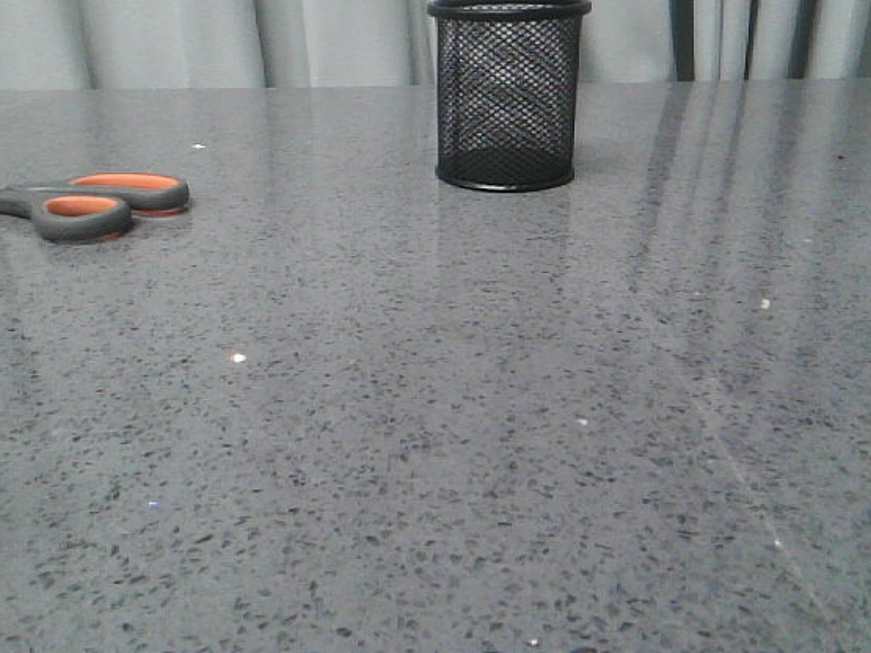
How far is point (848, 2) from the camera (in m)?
0.690
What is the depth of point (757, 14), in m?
0.715
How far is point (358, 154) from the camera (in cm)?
73.0
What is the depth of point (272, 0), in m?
0.724
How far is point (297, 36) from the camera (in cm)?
72.8
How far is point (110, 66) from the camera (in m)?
0.738
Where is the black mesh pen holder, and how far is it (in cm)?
(509, 94), 40.4 cm
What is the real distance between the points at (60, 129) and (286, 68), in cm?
21.6
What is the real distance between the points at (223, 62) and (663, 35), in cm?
40.6
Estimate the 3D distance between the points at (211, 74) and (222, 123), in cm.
4.4
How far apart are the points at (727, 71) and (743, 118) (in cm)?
5.6
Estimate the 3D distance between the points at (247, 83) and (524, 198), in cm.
38.0
